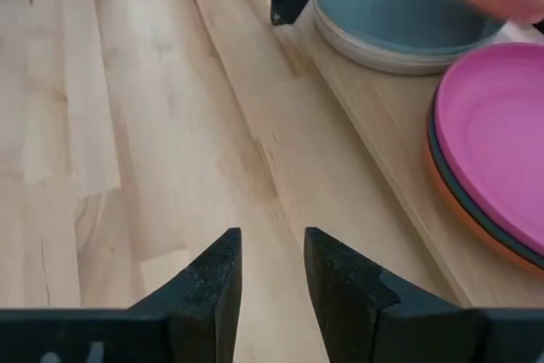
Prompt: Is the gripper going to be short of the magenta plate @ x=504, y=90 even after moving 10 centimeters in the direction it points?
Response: yes

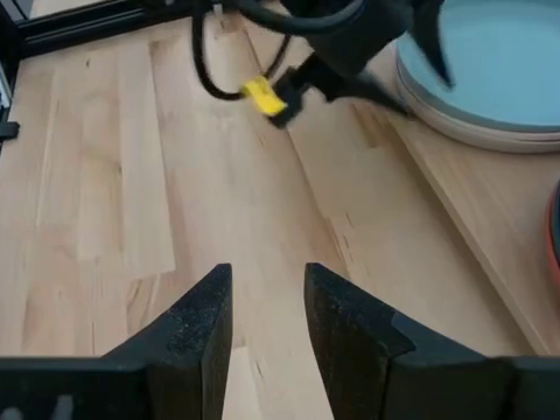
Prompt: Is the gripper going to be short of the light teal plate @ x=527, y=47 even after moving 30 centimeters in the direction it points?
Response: no

